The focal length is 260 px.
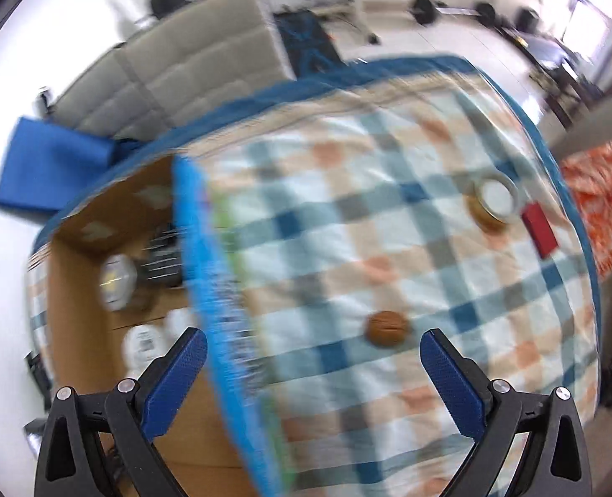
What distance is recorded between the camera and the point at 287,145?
31.5 cm

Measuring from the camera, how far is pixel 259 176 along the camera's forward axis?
312mm

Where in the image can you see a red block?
(541,230)

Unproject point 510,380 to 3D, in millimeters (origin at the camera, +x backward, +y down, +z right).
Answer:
(-200, 154, 240)

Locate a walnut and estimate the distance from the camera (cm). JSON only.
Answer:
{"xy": [388, 327], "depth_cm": 23.1}

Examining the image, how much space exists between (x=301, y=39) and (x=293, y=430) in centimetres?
176.5

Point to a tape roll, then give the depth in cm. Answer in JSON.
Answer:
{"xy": [495, 201], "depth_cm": 23.9}

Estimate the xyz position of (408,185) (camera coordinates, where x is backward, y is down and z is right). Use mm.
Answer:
(-278, -73, 118)

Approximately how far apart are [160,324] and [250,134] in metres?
0.28

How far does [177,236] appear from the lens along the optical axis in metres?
0.28

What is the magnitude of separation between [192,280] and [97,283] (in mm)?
284

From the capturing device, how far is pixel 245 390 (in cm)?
17.7

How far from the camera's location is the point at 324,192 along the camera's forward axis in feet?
0.96

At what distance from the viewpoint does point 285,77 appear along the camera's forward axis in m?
0.67

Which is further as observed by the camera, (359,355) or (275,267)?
(275,267)

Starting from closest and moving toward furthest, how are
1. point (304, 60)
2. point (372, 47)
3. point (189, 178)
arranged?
point (189, 178), point (304, 60), point (372, 47)

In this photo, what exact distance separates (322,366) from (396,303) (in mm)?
101

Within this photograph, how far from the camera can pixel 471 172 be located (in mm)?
267

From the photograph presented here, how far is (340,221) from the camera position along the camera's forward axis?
11.12 inches

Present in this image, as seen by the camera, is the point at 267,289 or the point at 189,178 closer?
the point at 189,178
